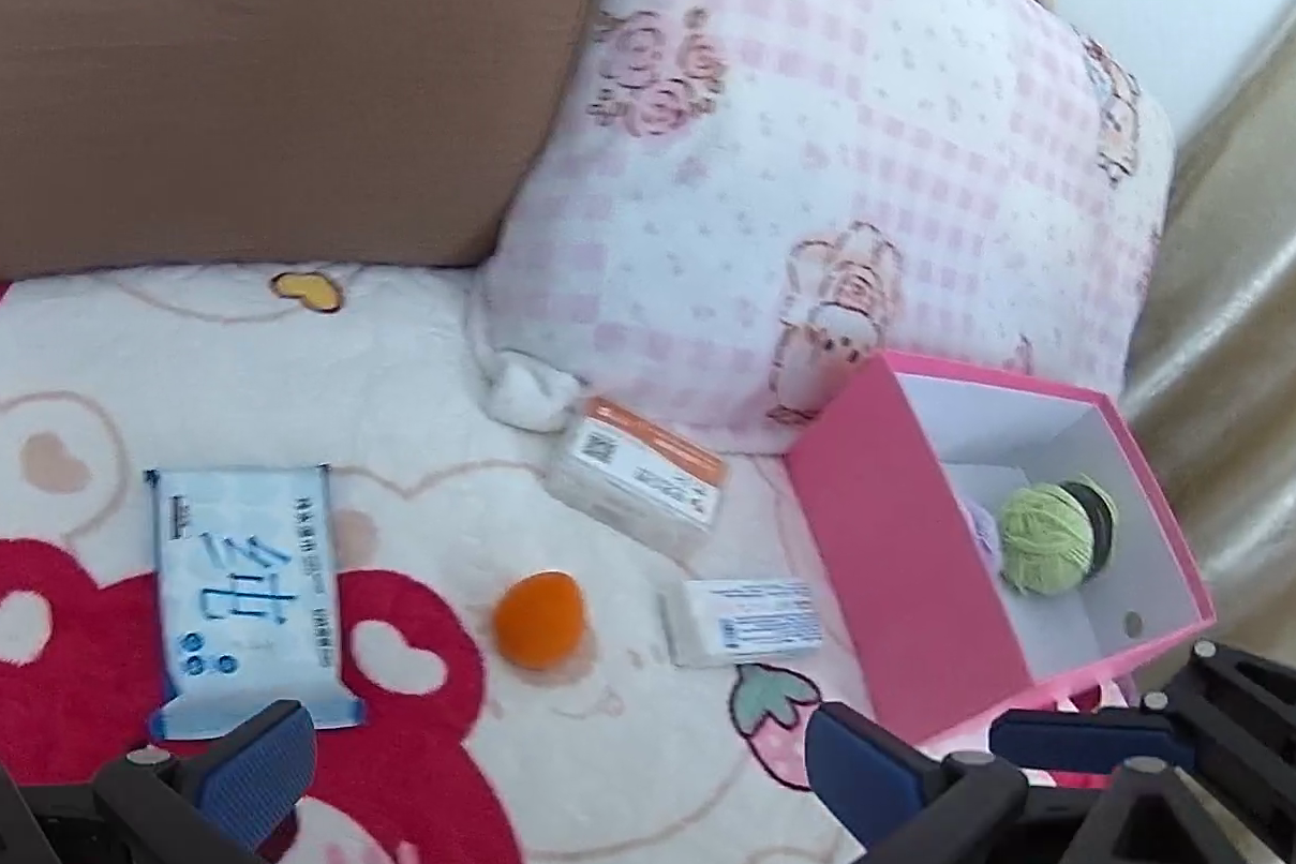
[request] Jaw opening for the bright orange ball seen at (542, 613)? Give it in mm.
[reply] Maybe 40mm.
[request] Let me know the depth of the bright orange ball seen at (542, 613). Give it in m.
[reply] Maybe 0.339m.
